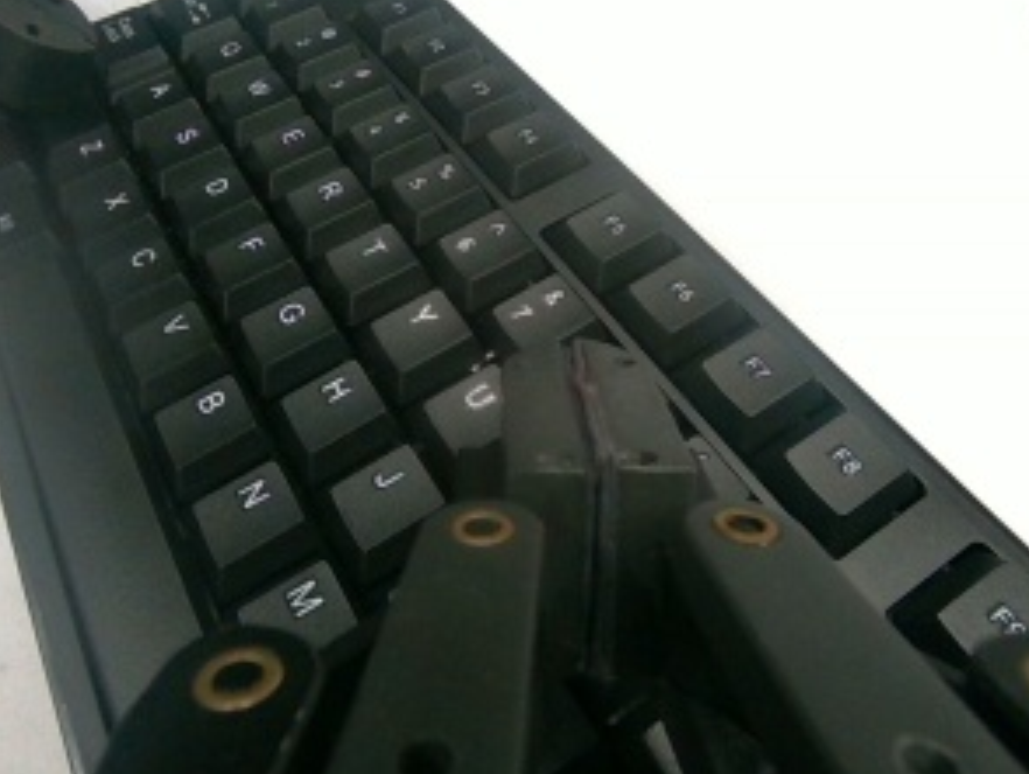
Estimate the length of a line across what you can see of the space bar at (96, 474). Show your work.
Actual span ≈ 1.5 cm
Edges: (41, 491), (135, 464)
Span in pixels = sqrt((135 - 41)^2 + (491 - 464)^2) = 98 px
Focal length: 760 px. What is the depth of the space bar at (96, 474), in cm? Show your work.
Depth = focal length * actual span / span in pixels = 760 * 1.5 / 98 = 11.6 cm
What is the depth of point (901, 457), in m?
0.114
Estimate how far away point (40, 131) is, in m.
0.167
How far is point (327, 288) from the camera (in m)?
0.141
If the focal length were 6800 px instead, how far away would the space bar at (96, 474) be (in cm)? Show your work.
Depth = focal length * actual span / span in pixels = 6800 * 1.5 / 98 = 104.1 cm
